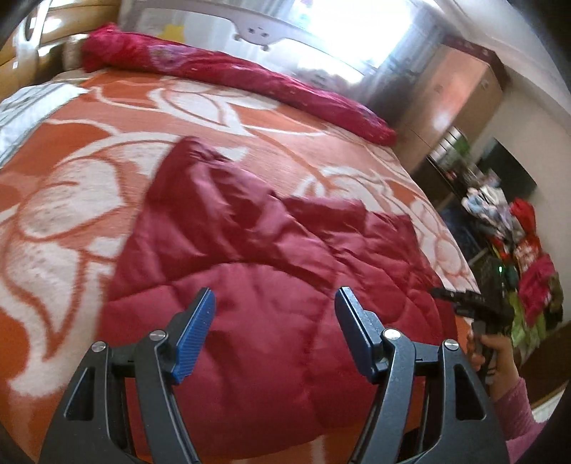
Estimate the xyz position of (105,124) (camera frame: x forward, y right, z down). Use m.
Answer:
(0.353, -0.399, -0.256)

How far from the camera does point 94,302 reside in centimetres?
17.4

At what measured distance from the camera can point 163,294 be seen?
0.446ft

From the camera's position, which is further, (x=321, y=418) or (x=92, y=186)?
(x=92, y=186)

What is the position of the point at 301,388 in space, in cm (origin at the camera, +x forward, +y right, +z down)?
(13.2, 2.0, 11.4)

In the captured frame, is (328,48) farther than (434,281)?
Yes

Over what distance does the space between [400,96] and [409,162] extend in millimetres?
793

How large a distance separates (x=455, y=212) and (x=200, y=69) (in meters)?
2.11

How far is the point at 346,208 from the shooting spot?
299 mm

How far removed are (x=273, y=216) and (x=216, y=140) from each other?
345 mm

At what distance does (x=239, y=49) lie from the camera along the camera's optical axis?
1070 millimetres

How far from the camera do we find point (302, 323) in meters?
0.17

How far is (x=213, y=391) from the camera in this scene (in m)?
0.11

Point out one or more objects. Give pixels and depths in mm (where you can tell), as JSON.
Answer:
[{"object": "dark red quilted puffer jacket", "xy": [271, 278], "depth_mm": 182}, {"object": "rolled magenta quilt", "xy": [249, 78], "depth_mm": 793}, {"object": "grey bed rail", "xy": [257, 36]}]

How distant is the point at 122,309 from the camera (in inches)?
4.47

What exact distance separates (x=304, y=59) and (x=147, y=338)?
1698 mm

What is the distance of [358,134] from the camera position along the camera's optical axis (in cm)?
105.7

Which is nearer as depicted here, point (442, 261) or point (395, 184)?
point (442, 261)
